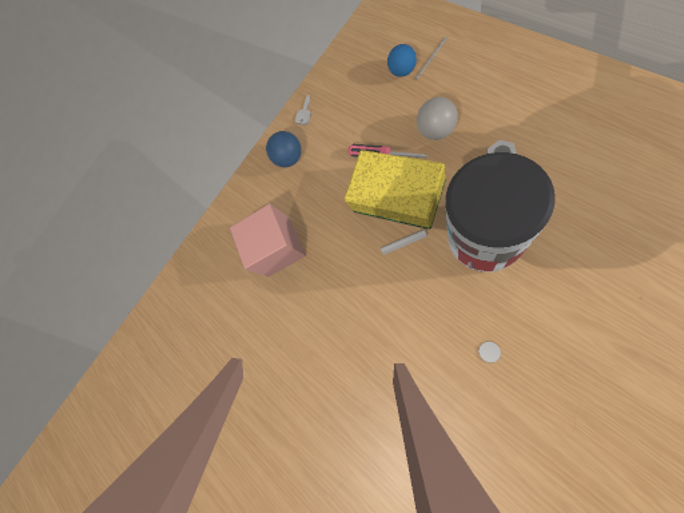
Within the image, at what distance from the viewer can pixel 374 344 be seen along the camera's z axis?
0.367 metres

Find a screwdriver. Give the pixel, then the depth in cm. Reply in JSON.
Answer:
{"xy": [357, 147], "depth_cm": 40.6}

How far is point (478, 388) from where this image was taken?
12.96 inches

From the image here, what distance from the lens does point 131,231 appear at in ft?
5.119

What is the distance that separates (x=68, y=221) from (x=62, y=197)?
15.5 cm

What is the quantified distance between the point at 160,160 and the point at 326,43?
895 mm

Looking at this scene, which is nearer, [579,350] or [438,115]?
[579,350]

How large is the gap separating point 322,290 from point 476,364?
0.572ft

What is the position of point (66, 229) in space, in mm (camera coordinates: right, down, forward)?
(-1330, -132, 1693)

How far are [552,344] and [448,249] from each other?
0.418ft

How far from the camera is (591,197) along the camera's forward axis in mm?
335

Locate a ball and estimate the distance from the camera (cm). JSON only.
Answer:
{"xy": [437, 118], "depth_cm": 35.7}

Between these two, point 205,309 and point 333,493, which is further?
point 205,309

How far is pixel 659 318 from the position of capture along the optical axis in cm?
29.9

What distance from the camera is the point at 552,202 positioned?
24.4 cm

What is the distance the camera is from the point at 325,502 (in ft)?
1.143

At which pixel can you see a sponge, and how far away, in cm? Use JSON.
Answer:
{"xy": [396, 189], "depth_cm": 35.4}

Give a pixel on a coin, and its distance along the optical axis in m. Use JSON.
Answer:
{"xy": [489, 352], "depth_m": 0.331}

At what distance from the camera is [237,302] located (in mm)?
427

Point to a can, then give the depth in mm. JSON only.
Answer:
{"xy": [497, 210], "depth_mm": 252}

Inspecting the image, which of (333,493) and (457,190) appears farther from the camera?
(333,493)

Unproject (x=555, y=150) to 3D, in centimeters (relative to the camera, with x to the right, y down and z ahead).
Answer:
(21.5, -10.7, 35.4)

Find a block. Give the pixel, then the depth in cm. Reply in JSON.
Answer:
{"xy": [266, 241], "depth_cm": 37.0}
